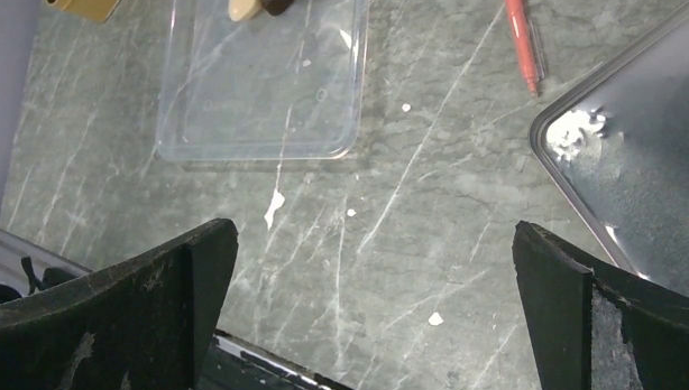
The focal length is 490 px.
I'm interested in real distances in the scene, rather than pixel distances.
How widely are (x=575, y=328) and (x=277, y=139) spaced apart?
374 millimetres

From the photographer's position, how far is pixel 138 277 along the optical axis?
0.100 m

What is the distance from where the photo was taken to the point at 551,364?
0.365ft

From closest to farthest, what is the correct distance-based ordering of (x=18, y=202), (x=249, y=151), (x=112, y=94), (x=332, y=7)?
(x=332, y=7) → (x=249, y=151) → (x=112, y=94) → (x=18, y=202)

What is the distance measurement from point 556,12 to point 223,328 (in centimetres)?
38.8

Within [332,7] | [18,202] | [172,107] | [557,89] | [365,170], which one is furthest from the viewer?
[18,202]

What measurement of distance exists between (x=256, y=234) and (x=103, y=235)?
0.238 metres

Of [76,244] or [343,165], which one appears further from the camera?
[76,244]

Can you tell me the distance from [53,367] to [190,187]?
1.479 feet

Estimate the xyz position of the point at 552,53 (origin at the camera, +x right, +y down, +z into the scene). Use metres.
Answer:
(0.141, -0.096, 0.312)

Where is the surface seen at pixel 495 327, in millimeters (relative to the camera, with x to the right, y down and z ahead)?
(102, 90, 324)

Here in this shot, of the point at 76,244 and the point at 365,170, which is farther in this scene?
the point at 76,244

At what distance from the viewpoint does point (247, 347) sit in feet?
1.479

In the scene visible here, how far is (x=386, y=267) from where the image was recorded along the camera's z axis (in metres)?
0.375

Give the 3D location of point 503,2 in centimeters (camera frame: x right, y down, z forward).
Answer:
(11.4, -13.8, 33.3)

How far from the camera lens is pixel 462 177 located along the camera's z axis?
0.343 meters

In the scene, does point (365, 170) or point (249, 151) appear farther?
point (249, 151)

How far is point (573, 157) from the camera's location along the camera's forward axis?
30.0 cm

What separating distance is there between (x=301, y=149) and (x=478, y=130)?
16.2cm

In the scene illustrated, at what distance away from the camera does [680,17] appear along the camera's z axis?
268 mm

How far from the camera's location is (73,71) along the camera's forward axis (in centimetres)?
65.7

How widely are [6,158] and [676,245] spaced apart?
2.768 feet

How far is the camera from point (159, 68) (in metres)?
0.554
